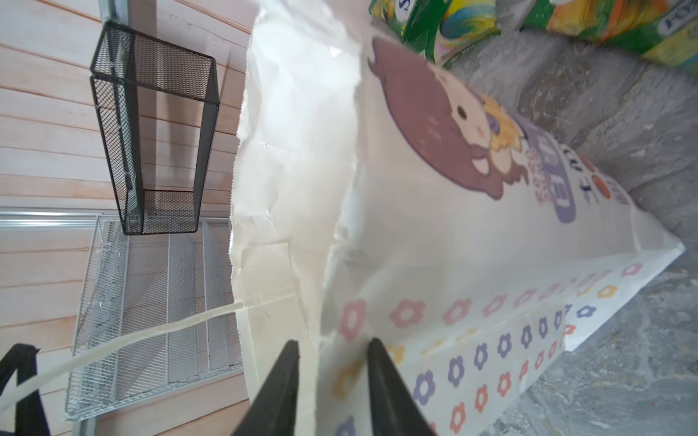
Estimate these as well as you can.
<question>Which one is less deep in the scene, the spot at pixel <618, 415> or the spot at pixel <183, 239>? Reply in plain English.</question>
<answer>The spot at pixel <618, 415> is nearer.</answer>
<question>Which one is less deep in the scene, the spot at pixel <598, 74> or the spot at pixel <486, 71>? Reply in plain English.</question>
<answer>The spot at pixel <598, 74> is nearer.</answer>
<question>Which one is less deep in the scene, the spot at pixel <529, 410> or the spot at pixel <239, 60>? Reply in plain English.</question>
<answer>The spot at pixel <529, 410> is nearer.</answer>
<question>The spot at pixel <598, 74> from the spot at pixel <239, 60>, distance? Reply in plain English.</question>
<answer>About 489 mm apart.</answer>
